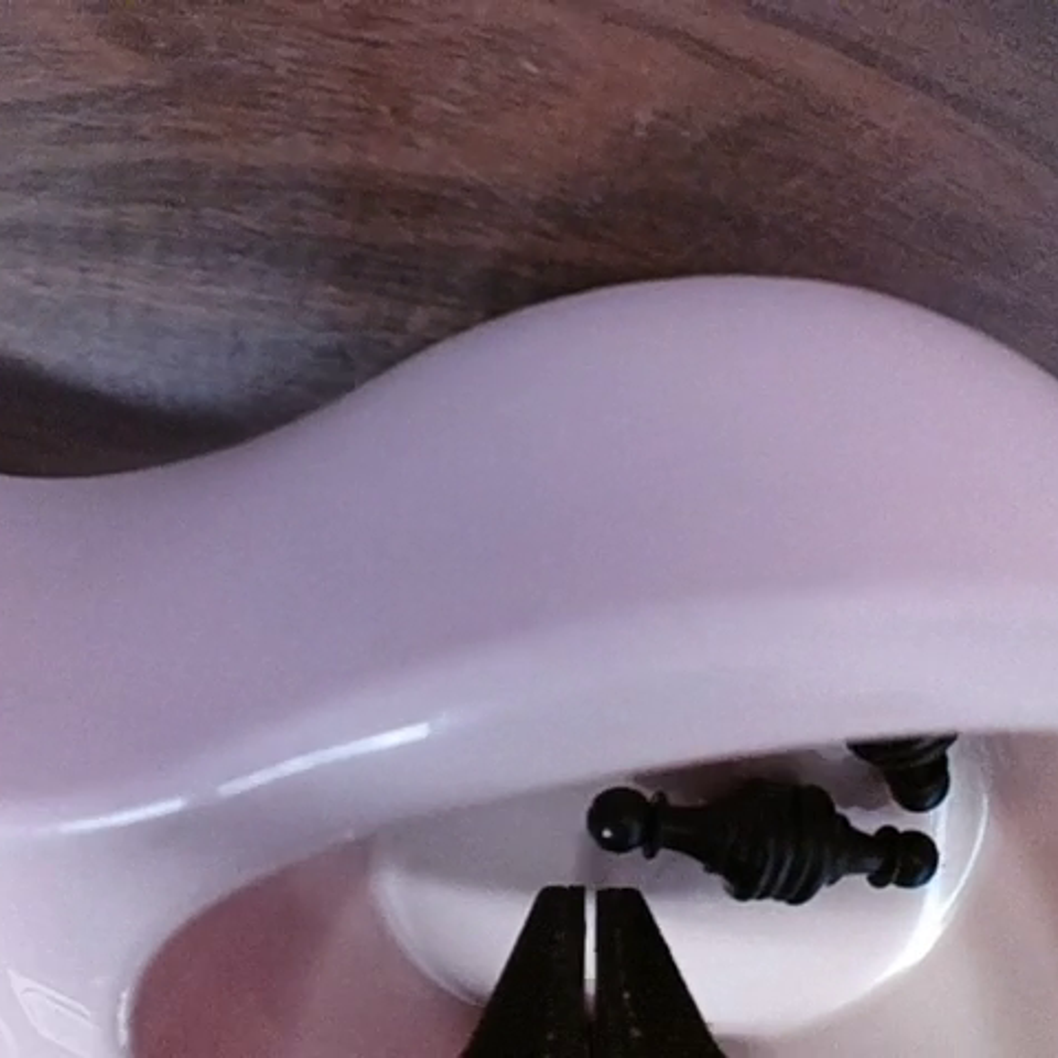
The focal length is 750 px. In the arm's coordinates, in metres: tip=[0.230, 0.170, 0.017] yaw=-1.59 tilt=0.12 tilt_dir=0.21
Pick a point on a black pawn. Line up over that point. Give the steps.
Black pawn: at (911, 765)
Where the gripper would land: (591, 896)
Offset right in the picture ≈ 0.040 m
Offset up in the picture ≈ 0.026 m
Picture right, in the arm's axes = (cos(yaw), sin(yaw)) = (cos(-1.59), sin(-1.59)) = (-0.019, -1.000)
Picture up, in the arm's axes = (-sin(yaw), cos(yaw)) = (1.000, -0.019)
Move = offset right × picture right + offset up × picture up = 0.040 × (-0.019, -1.000) + 0.026 × (1.000, -0.019) = (0.025, -0.040) m
Target = tip + move = (0.230, 0.170) + (0.025, -0.040) = (0.255, 0.130) m
Length of the move = √(0.025² + (-0.040)²) = 0.047 m
Lined up before the move (within 0.02 m)? 0.047 ≥ 0.02, so no
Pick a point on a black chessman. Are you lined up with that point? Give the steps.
Black chessman: at (779, 843)
Where the gripper would land: (591, 896)
Offset right in the picture ≈ 0.023 m
Offset up in the picture ≈ 0.018 m
Picture right, in the arm's axes = (cos(yaw), sin(yaw)) = (cos(-1.59), sin(-1.59)) = (-0.019, -1.000)
Picture up, in the arm's axes = (-sin(yaw), cos(yaw)) = (1.000, -0.019)
Move = offset right × picture right + offset up × picture up = 0.023 × (-0.019, -1.000) + 0.018 × (1.000, -0.019) = (0.018, -0.023) m
Target = tip + move = (0.230, 0.170) + (0.018, -0.023) = (0.248, 0.147) m
Length of the move = √(0.018² + (-0.023)²) = 0.029 m
Lined up (within 0.02 m)? 0.029 ≥ 0.02, so no
